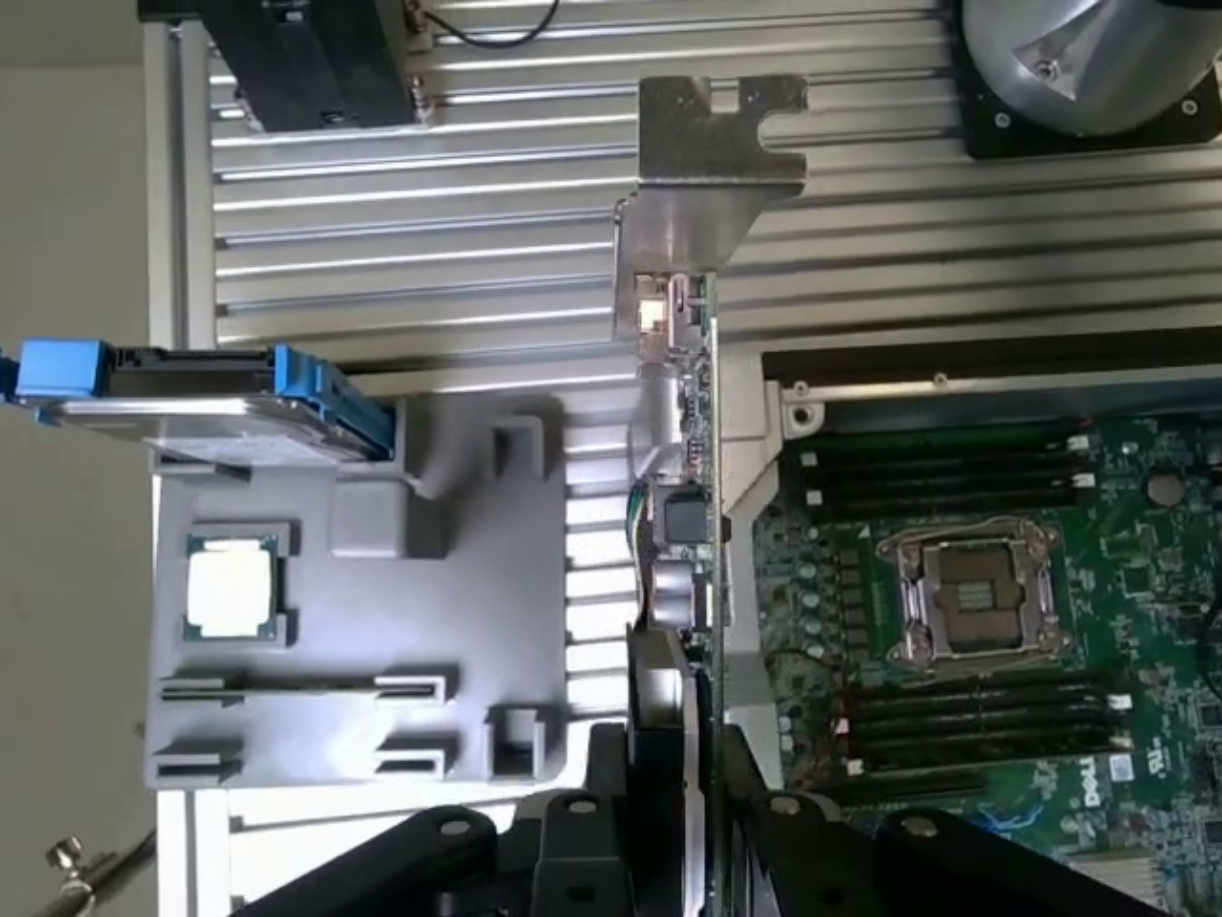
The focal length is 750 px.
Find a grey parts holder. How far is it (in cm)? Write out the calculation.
Pixel: (409, 663)
Endpoints: (155, 595), (564, 587)
Size in the image = √((564 − 155)² + (595 − 587)²) = 409 px
Real size ≈ 21.6 cm
Depth = focal length × real size / size in the image = 750 × 21.6 / 409 = 39.6 cm
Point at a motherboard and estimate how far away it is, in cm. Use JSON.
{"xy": [990, 606], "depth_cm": 40.0}
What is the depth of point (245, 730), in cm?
38.9
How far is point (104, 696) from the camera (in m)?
1.197
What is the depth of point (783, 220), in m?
0.448
